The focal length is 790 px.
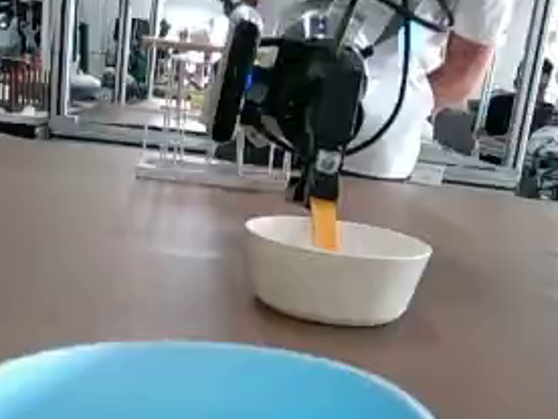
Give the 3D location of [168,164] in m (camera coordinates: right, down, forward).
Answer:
(-0.157, -0.060, 1.125)

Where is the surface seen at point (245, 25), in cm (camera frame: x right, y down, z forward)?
(-2.6, -13.8, 62.2)

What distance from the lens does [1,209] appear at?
69.7 cm

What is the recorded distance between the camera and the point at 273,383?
0.13 meters

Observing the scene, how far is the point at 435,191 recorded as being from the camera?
1.29 m

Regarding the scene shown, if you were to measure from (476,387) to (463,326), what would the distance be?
4.48 inches

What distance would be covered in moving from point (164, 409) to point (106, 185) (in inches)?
31.70

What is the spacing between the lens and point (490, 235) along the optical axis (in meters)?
0.90

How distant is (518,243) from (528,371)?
1.475 feet

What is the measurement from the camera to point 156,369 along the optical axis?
5.14 inches

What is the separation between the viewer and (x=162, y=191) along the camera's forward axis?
3.062ft

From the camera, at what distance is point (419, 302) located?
0.55 meters

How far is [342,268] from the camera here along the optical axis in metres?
0.45

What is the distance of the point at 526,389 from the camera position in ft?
1.31

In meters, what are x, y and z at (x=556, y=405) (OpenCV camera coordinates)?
(0.136, 0.096, 0.381)
